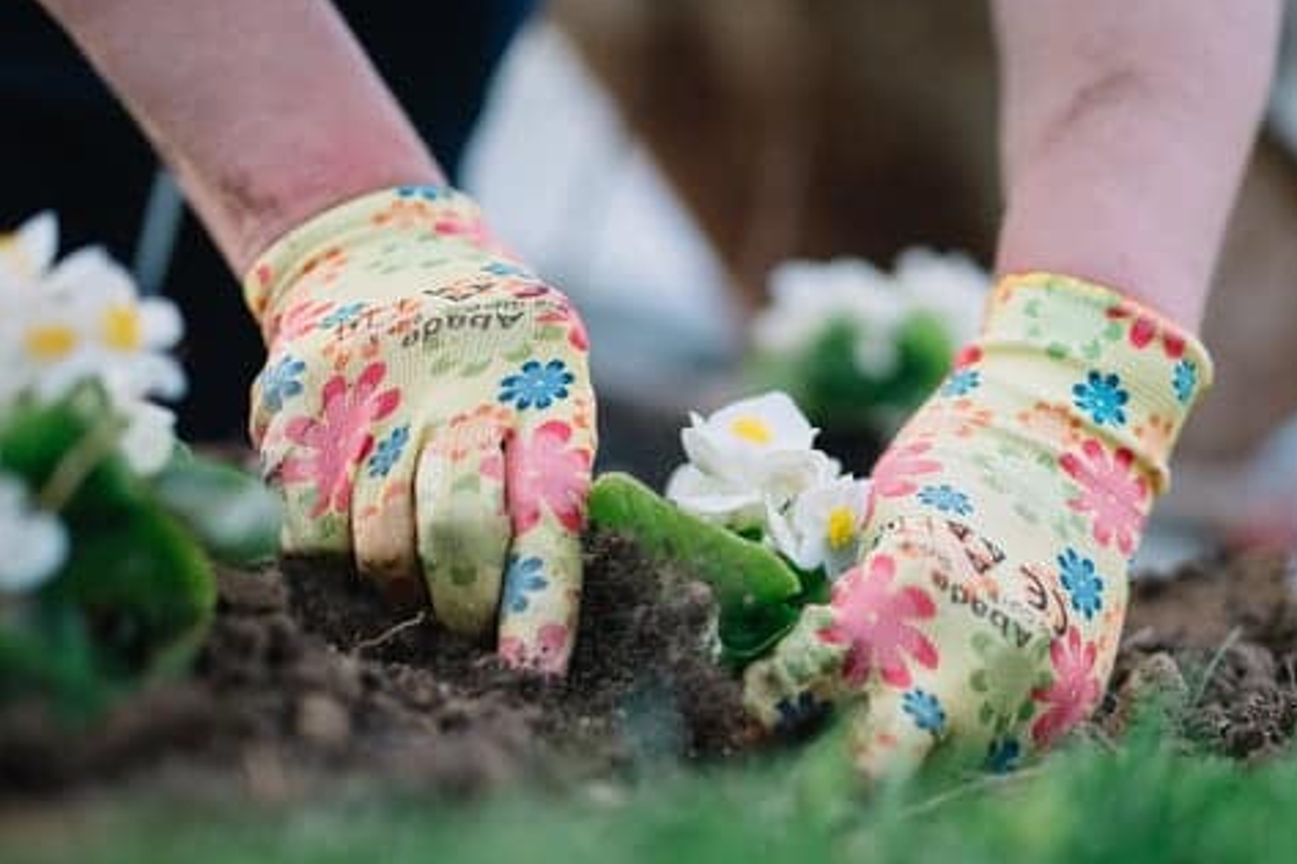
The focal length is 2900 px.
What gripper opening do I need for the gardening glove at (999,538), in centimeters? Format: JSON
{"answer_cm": 9.4}
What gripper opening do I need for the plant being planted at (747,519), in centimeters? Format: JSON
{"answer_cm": 8.3}
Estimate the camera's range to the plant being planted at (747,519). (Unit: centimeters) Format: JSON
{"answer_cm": 97.8}
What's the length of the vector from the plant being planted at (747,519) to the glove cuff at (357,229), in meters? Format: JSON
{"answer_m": 0.171}
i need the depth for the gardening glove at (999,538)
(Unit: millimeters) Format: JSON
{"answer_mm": 964}
